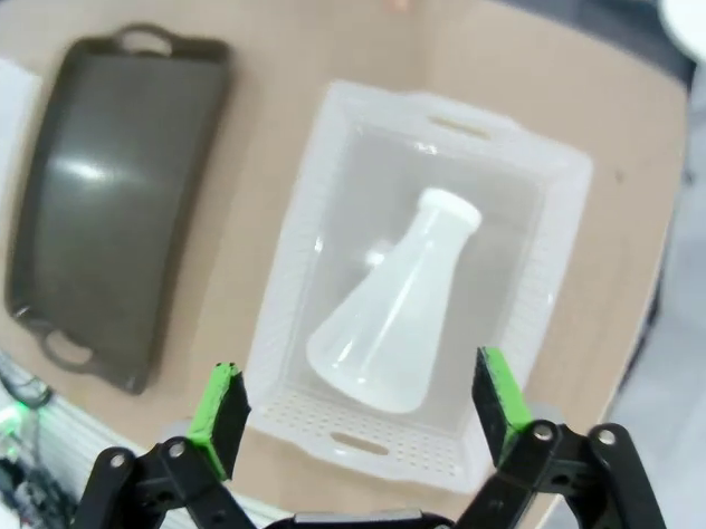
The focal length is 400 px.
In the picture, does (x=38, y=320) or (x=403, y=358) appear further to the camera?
(x=38, y=320)

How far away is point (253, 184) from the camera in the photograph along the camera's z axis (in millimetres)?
383

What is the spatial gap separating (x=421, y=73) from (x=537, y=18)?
0.14 m

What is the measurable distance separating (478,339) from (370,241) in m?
0.14

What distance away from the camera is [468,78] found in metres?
0.35

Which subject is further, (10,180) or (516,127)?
(10,180)

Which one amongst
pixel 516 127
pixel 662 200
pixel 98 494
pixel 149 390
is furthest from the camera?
pixel 149 390

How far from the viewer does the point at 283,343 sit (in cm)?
37.0

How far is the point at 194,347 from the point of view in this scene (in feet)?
1.32

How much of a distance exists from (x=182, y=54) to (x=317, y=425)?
1.336 ft

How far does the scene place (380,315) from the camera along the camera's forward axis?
0.30 meters

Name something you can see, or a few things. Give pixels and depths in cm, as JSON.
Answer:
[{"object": "frosted flask", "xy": [391, 314], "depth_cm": 30.0}, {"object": "white basket", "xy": [287, 288], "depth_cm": 34.1}, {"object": "dark tray", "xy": [101, 196], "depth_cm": 40.9}]

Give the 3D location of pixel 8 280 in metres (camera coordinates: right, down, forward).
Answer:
(-0.476, 0.019, 0.416)

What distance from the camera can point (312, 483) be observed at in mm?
393

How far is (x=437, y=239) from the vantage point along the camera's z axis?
307 mm

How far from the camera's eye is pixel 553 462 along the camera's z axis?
0.08m

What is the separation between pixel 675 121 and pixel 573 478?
0.42m

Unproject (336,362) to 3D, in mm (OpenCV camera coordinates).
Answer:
(-12, 72, 295)
